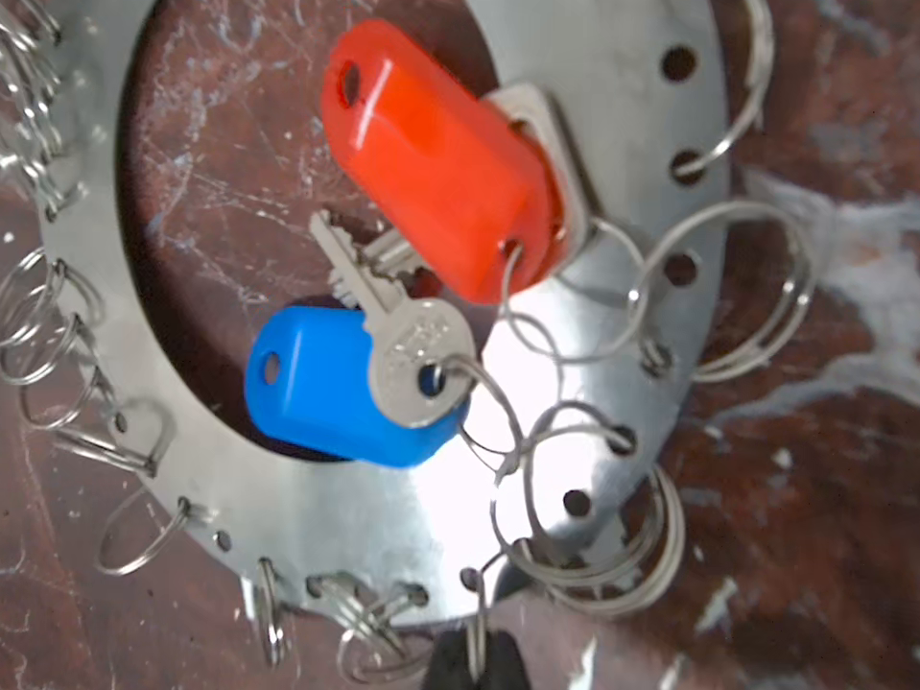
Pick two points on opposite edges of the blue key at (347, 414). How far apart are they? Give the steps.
Actual size: about 2.1 cm
Opposite edges: (335, 457), (371, 335)
Size in pixels = sqrt((371 - 335)^2 + (457 - 335)^2) = 127 px
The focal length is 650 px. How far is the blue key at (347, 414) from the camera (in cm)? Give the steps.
Depth = focal length * actual size / size in pixels = 650 * 2.1 / 127 = 10.7 cm
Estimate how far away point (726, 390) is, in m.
0.091
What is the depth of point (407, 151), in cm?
9.0
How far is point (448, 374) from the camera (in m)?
0.101
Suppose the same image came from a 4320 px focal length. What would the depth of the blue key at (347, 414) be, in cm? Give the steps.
Depth = focal length * actual size / size in pixels = 4320 * 2.1 / 127 = 71.4 cm
